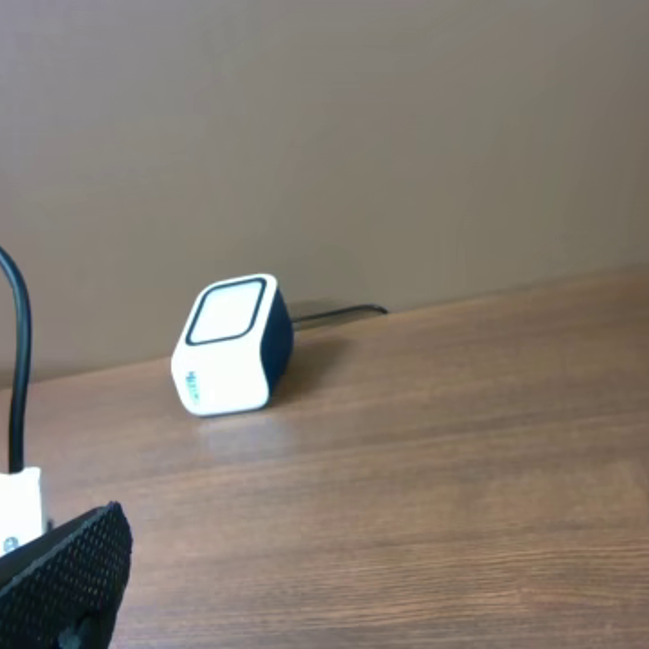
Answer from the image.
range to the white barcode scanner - 51.1 cm.
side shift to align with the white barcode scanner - 15.8 cm left.
